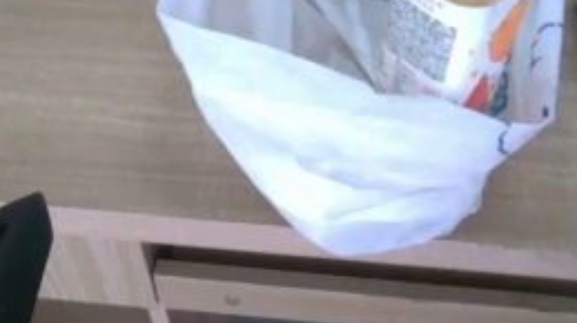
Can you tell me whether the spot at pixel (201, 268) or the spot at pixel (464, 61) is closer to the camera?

The spot at pixel (464, 61)

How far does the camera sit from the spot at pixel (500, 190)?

About 448 mm

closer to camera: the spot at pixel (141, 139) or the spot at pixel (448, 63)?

The spot at pixel (448, 63)

